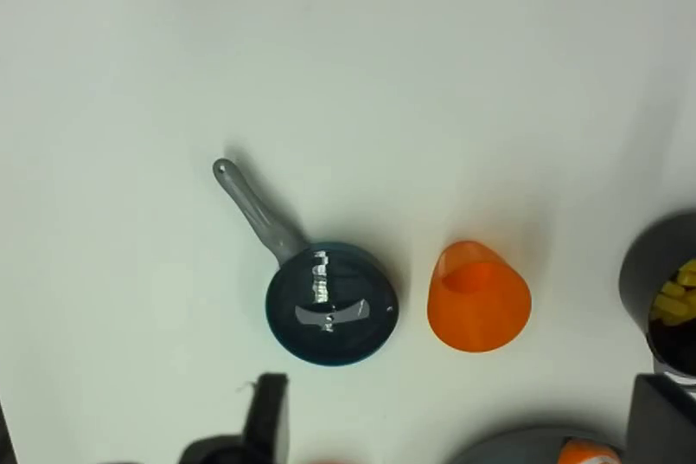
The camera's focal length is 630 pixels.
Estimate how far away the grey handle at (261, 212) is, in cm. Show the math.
True size ≈ 9.9 cm
Opposite edges: (218, 159), (295, 255)
Apparent size = sqrt((295 - 218)^2 + (255 - 159)^2) = 123 px
Distance from the camera = focal length * true size / apparent size = 630 * 9.9 / 123 = 50.7 cm
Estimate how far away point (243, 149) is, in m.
0.522
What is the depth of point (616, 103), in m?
0.490
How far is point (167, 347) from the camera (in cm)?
61.9
